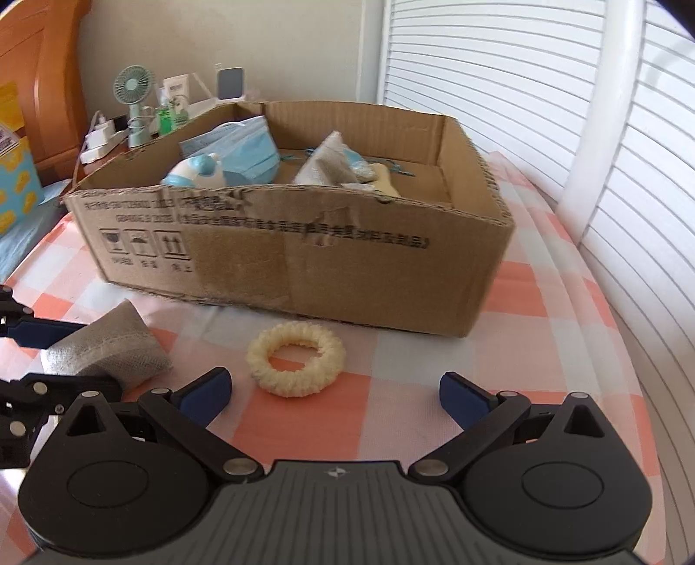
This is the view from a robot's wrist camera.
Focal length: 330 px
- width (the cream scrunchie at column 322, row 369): 5 cm
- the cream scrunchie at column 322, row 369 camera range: 15 cm
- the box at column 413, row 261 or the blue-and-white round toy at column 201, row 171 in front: the box
